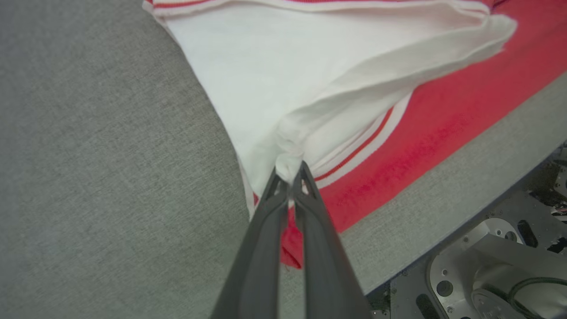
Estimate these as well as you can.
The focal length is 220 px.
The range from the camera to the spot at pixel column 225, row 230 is 133 millimeters.
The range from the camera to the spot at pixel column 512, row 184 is 158 millimeters.
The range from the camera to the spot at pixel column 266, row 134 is 121 millimeters.
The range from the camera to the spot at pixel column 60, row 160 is 124 millimeters.
